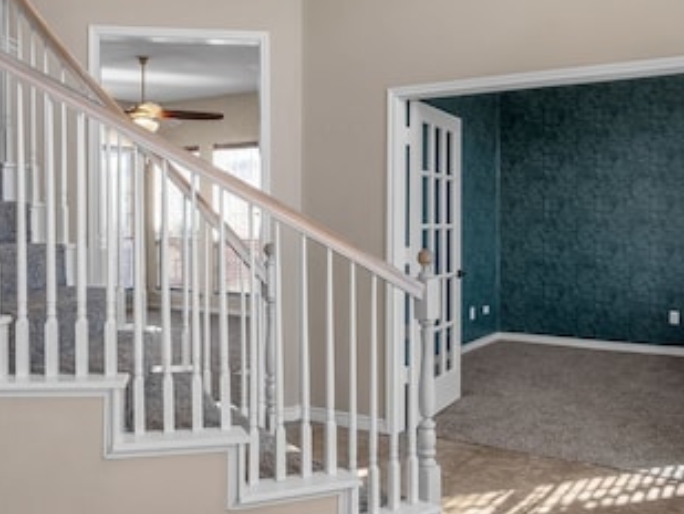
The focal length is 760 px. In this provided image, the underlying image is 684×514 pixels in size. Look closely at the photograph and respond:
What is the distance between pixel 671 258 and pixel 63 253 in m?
5.58

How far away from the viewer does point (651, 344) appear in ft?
23.4

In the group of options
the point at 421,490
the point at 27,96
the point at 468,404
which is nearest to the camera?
the point at 421,490

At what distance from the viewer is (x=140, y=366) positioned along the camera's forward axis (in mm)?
2395

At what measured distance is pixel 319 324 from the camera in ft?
15.8

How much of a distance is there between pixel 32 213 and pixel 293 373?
1962 mm

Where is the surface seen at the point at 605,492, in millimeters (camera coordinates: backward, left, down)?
(-3601, -1213, 1079)

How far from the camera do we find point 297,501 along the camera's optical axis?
261 centimetres

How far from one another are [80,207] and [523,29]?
2.57 m

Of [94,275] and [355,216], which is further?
[355,216]

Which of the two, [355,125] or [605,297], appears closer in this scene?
[355,125]

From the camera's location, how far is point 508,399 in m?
5.33

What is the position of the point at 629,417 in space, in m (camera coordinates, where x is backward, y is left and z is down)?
(-4.88, -1.81, 1.00)

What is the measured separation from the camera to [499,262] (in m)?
7.86

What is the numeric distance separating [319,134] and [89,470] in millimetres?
2721

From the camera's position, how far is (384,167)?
4391 mm

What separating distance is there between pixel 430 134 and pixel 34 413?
315 centimetres

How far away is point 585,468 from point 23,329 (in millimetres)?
2859

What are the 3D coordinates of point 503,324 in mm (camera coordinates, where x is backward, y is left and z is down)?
(-7911, -1658, 680)

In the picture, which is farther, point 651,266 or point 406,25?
point 651,266

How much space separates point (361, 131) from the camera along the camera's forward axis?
14.6ft

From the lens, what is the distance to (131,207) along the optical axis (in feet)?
7.63

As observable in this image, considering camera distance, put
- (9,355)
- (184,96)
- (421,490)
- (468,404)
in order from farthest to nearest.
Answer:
(184,96), (468,404), (421,490), (9,355)
